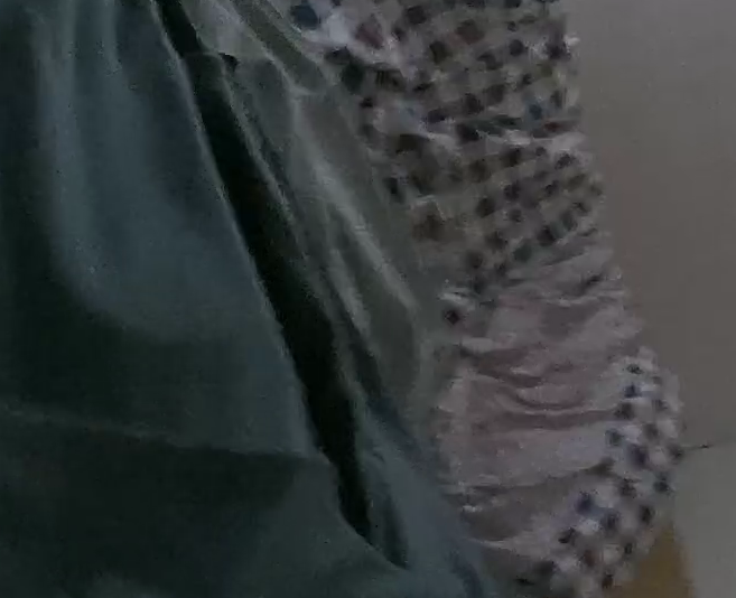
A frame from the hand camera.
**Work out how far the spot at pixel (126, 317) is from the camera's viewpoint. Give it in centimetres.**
Estimated at 18.2 cm.

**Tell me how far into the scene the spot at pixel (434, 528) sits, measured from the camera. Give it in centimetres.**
Looks like 33.2 cm.

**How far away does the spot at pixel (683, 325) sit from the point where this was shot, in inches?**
Depth: 53.4 in.

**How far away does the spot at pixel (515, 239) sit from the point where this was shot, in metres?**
Around 0.848 m.

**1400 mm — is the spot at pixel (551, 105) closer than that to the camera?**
yes

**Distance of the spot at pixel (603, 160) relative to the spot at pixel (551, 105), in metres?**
I get 0.422 m.

